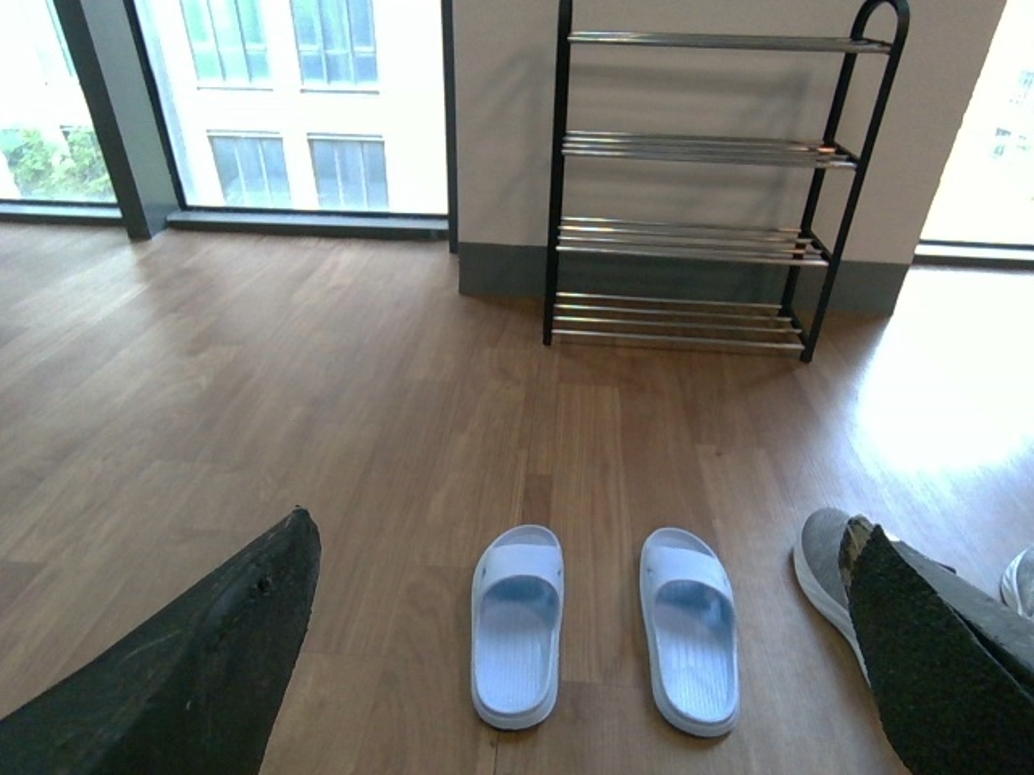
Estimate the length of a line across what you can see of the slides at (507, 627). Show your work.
Real size ≈ 9.1 cm
Opposite edges: (472, 627), (561, 627)
Size in pixels = 561 − 472 = 89 px
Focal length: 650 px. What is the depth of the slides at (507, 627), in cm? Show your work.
Distance = focal length × real size ÷ size in pixels = 650 × 9.1 ÷ 89 = 66.5 cm
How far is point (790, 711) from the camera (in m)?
0.62
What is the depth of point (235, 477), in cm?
89.8
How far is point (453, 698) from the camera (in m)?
0.63
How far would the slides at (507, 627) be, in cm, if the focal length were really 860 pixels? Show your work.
Distance = focal length × real size ÷ size in pixels = 860 × 9.1 ÷ 89 = 87.9 cm
